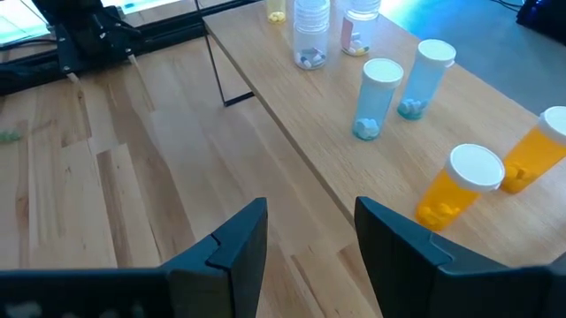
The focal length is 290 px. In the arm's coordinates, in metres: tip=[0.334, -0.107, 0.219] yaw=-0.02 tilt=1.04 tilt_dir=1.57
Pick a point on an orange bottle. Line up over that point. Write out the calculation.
Orange bottle: pixel (539, 150)
Where the gripper would land: below the image
Gap right in the image ≈ 0.141 m
Gap up in the image ≈ 0.059 m
Image right, in the arm's axes = (cos(yaw), sin(yaw)) = (cos(-0.02), sin(-0.02)) = (1.000, -0.020)
Image up, in the arm's axes = (-sin(yaw), cos(yaw)) = (0.020, 1.000)
Move = gap right × image right + gap up × image up = 0.141 × (1.000, -0.020) + 0.059 × (0.020, 1.000) = (0.142, 0.056) m
Goal = tip + move = (0.334, -0.107) + (0.142, 0.056) = (0.476, -0.051) m
Length of the move = √(0.142² + 0.056²) = 0.153 m
Lined up before the move (within 0.02 m)? 0.153 ≥ 0.02, so no
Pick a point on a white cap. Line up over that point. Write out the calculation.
White cap: pixel (474, 164)
Where the gripper would land: below the image
Gap right in the image ≈ 0.082 m
Gap up in the image ≈ 0.035 m
Image right, in the arm's axes = (cos(yaw), sin(yaw)) = (cos(-0.02), sin(-0.02)) = (1.000, -0.020)
Image up, in the arm's axes = (-sin(yaw), cos(yaw)) = (0.020, 1.000)
Move = gap right × image right + gap up × image up = 0.082 × (1.000, -0.020) + 0.035 × (0.020, 1.000) = (0.083, 0.033) m
Goal = tip + move = (0.334, -0.107) + (0.083, 0.033) = (0.417, -0.074) m
Length of the move = √(0.083² + 0.033²) = 0.089 m
Lined up before the move (within 0.02 m)? 0.089 ≥ 0.02, so no
